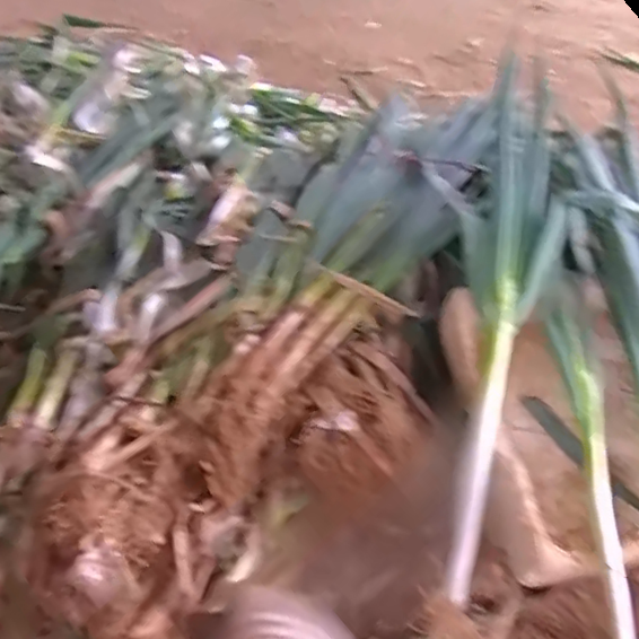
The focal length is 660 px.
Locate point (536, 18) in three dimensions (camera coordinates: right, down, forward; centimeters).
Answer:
(77.3, -107.1, 235.2)

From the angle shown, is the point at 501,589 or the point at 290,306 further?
the point at 290,306

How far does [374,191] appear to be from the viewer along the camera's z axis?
114.7 cm

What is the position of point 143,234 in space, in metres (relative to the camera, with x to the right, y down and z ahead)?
(-0.327, -0.159, 1.226)

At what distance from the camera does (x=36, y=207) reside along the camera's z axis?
4.730 feet

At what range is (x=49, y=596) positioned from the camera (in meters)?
0.811

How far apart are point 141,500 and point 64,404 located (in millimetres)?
237

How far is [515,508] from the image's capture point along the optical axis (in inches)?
30.05

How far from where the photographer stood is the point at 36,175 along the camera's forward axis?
4.860ft

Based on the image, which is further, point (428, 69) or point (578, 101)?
point (428, 69)

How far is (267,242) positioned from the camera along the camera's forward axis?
3.509 ft

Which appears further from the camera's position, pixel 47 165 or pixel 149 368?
pixel 47 165

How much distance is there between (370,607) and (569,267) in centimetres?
55.0

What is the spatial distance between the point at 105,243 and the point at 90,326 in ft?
0.898

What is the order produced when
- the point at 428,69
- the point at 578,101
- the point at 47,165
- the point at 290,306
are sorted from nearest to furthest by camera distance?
the point at 290,306, the point at 47,165, the point at 578,101, the point at 428,69

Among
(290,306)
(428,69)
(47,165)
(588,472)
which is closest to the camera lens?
(588,472)

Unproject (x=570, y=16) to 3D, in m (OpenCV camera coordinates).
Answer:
(0.880, -1.061, 2.315)

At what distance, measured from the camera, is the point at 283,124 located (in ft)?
5.233

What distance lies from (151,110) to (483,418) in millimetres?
1090

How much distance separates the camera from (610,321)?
36.22 inches

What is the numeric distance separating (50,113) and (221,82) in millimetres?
410

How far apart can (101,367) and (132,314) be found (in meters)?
0.107

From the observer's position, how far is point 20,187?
1514 mm
